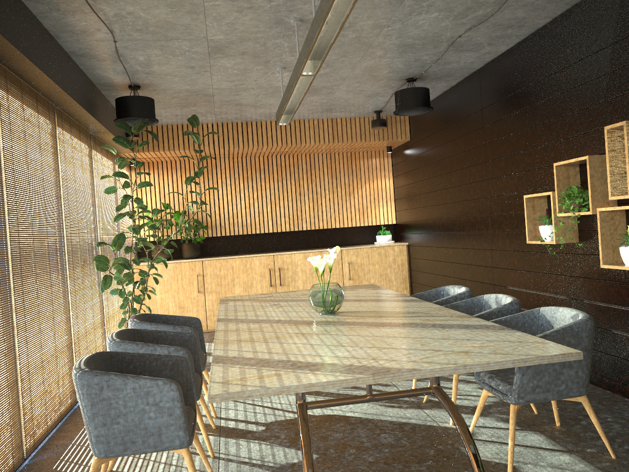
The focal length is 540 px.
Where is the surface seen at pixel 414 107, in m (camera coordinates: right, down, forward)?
(1.26, -1.61, 6.85)

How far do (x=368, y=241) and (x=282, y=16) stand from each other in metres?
6.43

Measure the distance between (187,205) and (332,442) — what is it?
685 centimetres

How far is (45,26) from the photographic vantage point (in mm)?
4589

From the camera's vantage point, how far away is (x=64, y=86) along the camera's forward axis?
199 inches

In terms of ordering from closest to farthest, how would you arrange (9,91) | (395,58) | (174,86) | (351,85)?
(9,91) → (395,58) → (174,86) → (351,85)

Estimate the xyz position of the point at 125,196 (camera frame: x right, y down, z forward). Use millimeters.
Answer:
(-2313, -485, 6672)

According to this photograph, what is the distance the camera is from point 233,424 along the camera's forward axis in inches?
185

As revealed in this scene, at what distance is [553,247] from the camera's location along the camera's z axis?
18.2 feet

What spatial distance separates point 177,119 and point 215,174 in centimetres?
172

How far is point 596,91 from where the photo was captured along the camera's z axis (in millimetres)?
4734

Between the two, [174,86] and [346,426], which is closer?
[346,426]

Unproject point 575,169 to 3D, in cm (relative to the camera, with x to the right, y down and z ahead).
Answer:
(242, -62, 503)

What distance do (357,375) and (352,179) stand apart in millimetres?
8108

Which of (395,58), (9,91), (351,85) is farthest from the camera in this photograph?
(351,85)

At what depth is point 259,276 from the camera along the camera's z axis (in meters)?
9.56

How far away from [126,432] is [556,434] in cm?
300

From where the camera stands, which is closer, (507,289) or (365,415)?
(365,415)

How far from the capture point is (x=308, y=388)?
246 centimetres

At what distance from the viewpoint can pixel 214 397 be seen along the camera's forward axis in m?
2.39

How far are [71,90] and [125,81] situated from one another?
3.56ft

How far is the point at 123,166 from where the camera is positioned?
285 inches

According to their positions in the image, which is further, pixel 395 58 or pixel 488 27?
pixel 395 58
